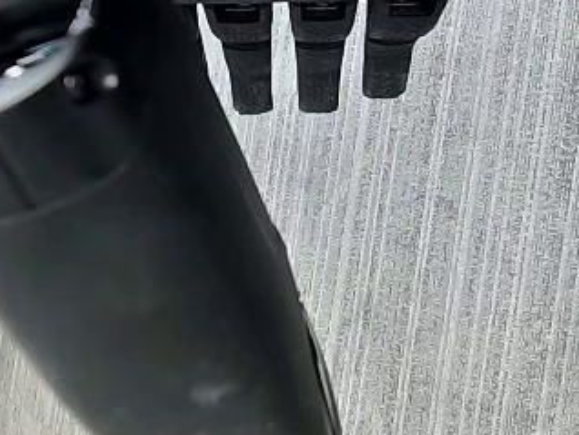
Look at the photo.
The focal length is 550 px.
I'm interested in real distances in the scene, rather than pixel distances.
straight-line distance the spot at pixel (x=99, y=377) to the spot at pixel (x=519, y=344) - 69.5cm
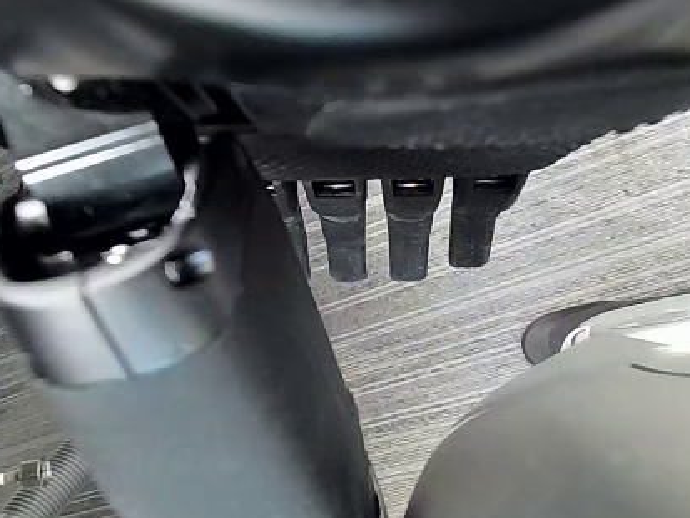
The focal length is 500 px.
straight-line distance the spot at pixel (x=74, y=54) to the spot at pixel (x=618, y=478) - 10.2cm
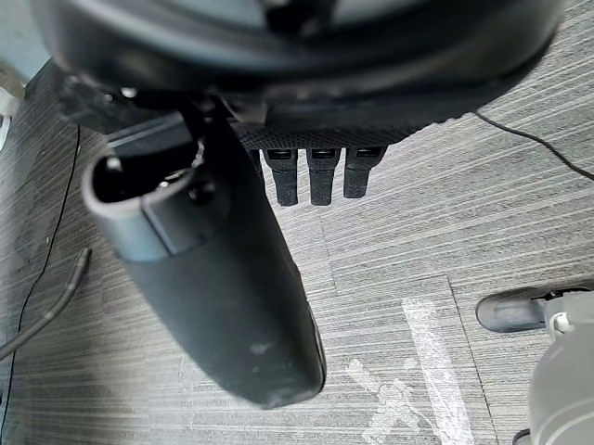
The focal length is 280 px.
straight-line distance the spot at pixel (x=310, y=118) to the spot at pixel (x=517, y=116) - 64.3cm
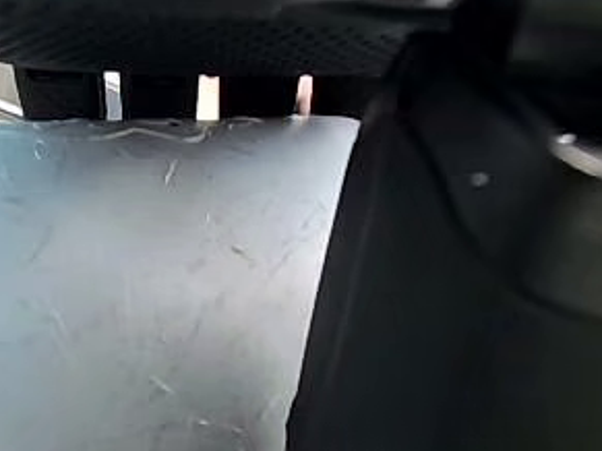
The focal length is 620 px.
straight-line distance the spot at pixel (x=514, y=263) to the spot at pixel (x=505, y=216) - 0.4cm
